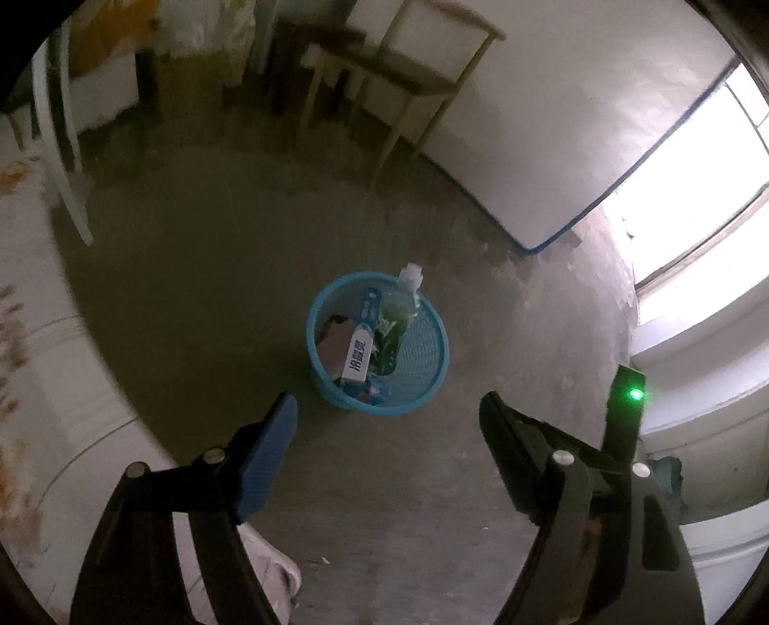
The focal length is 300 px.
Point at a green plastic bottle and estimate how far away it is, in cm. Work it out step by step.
Position in the image: (399, 309)
Edges: (379, 315), (412, 323)
Size in the image = √((412 - 379)² + (323 - 315)²) = 34 px
Real size ≈ 6.0 cm
Depth = focal length × real size / size in the image = 300 × 6.0 / 34 = 52.9 cm
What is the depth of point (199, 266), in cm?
61.4
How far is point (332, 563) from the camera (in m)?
0.477
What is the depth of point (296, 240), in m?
0.752
